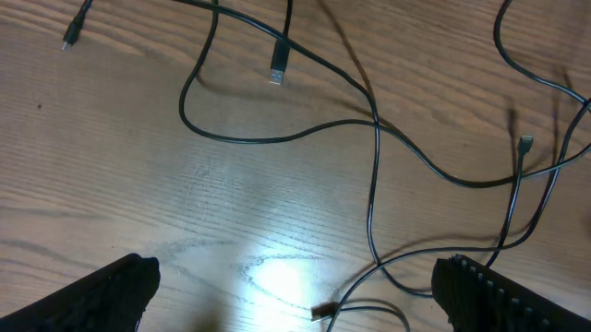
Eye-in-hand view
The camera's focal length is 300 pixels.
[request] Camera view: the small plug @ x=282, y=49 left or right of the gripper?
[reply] With respect to the fingers, the small plug @ x=282, y=49 is located on the left.
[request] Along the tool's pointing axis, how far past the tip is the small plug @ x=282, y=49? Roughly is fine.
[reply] Measured along the approach axis, the fingertips are short of the small plug @ x=282, y=49 by 25 cm.
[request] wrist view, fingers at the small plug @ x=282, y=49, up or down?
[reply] In image space, the end effector points at the small plug @ x=282, y=49 after moving up.
